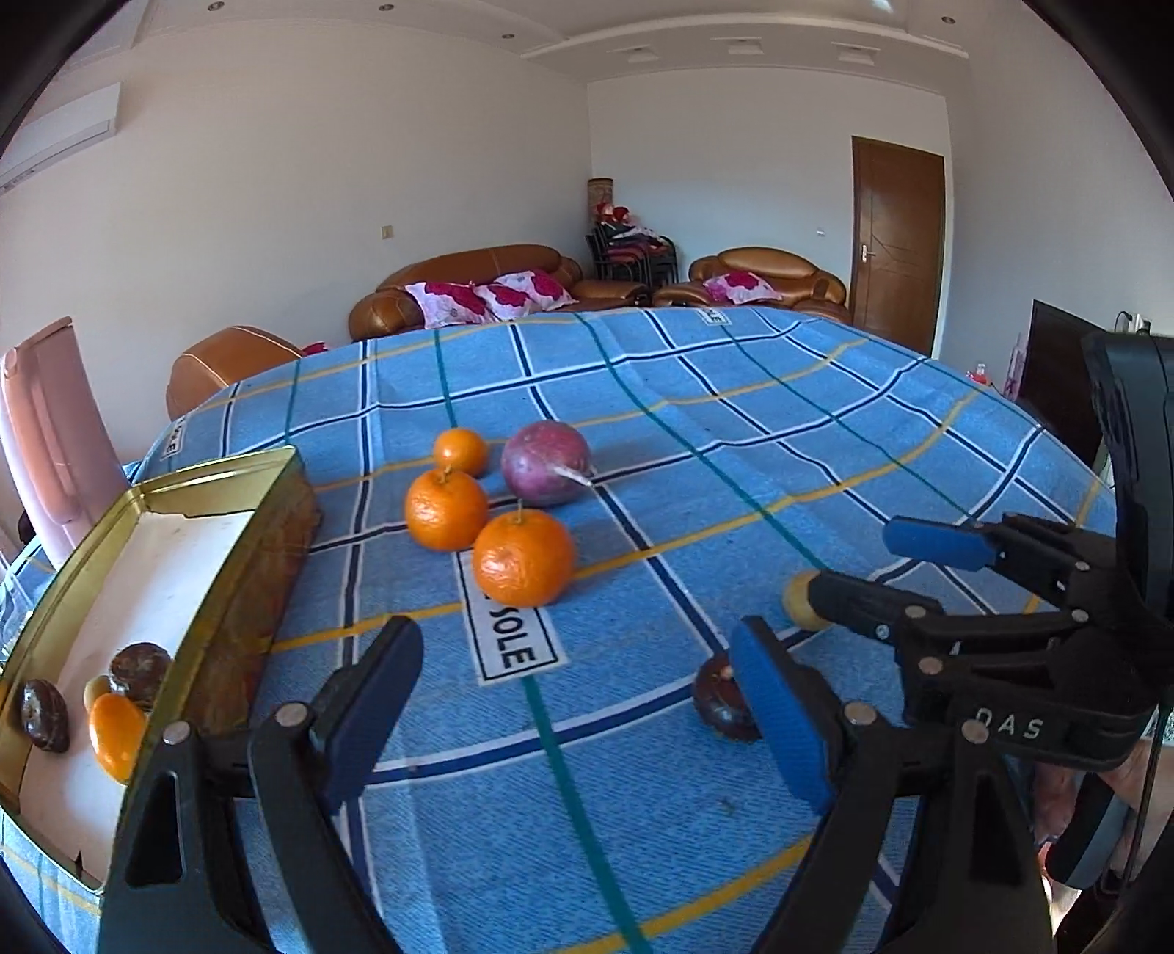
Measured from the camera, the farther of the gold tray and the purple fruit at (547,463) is the purple fruit.
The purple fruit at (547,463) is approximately 2.0 in in width.
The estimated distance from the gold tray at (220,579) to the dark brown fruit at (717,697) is 8.1 in.
